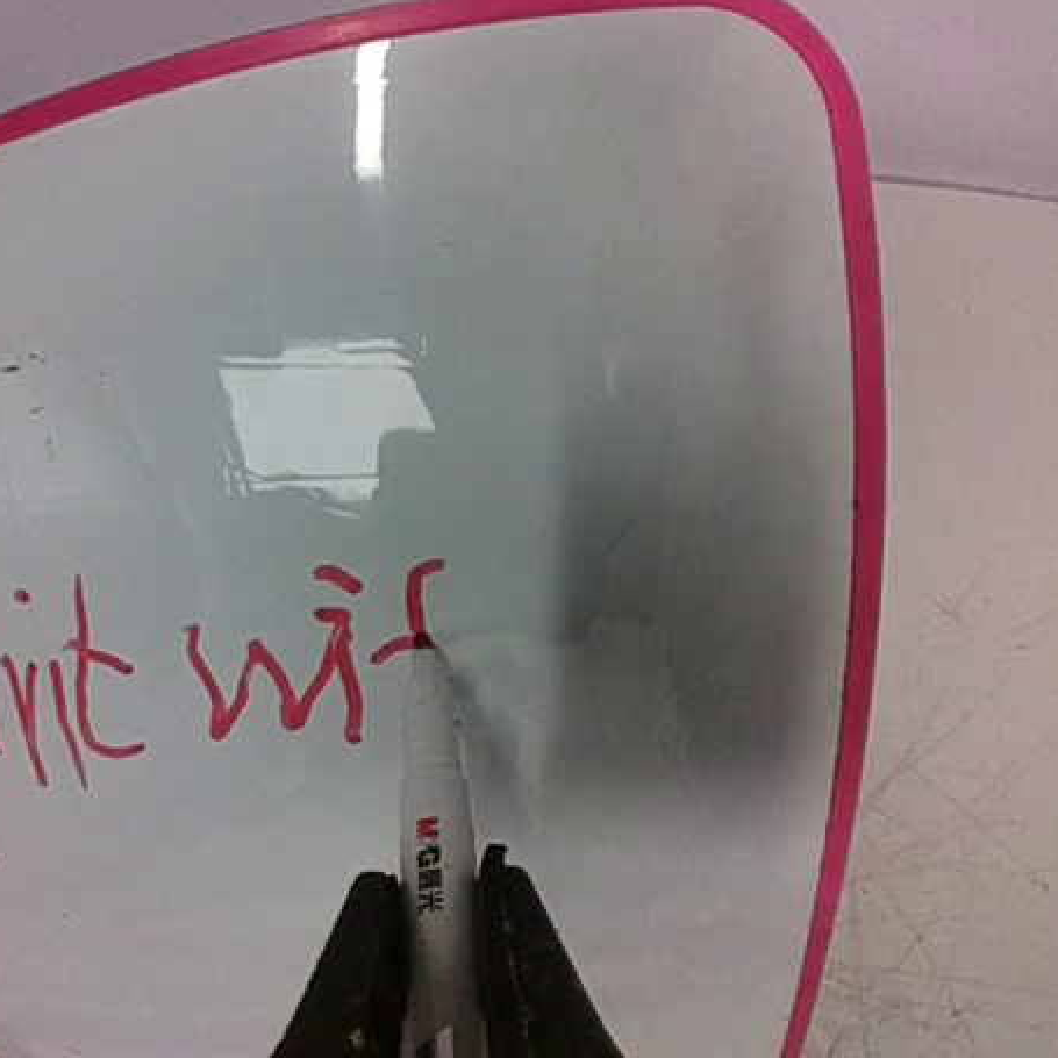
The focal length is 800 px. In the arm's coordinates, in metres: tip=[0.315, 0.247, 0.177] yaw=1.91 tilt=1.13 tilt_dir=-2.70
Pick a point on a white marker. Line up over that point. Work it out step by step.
White marker: pixel (445, 1028)
Where the gripper would land: (558, 975)
Error right in the picture ≈ 0.005 m, ignoring height (the point only appears left of the landing spot because of the viewpoint)
Error up in the picture ≈ -0.017 m
Picture right, in the arm's axes = (cos(yaw), sin(yaw)) = (cos(1.91), sin(1.91)) = (-0.333, 0.943)
Picture up, in the arm's axes = (-sin(yaw), cos(yaw)) = (-0.943, -0.333)
Move = error right · picture right + error up · picture up = 0.005 · (-0.333, 0.943) + (-0.017) · (-0.943, -0.333) = (0.014, 0.010) m
Goal = tip + move = (0.315, 0.247) + (0.014, 0.010) = (0.329, 0.257) m
Distance to move = √(0.014² + 0.010²) = 0.017 m
Lined up to begin with (within 0.02 m)? 0.017 < 0.02, so yes
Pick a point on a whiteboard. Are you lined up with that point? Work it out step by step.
Whiteboard: pixel (259, 359)
Where the gripper would land: (558, 975)
Error right in the picture ≈ -0.029 m
Error up in the picture ≈ 0.084 m
Picture right, in the arm's axes = (cos(yaw), sin(yaw)) = (cos(1.91), sin(1.91)) = (-0.333, 0.943)
Picture up, in the arm's axes = (-sin(yaw), cos(yaw)) = (-0.943, -0.333)
Move = error right · picture right + error up · picture up = -0.029 · (-0.333, 0.943) + 0.084 · (-0.943, -0.333) = (-0.070, -0.055) m
Goal = tip + move = (0.315, 0.247) + (-0.070, -0.055) = (0.245, 0.192) m
Distance to move = √((-0.070)² + (-0.055)²) = 0.089 m
Lined up (within 0.02 m)? 0.089 ≥ 0.02, so no
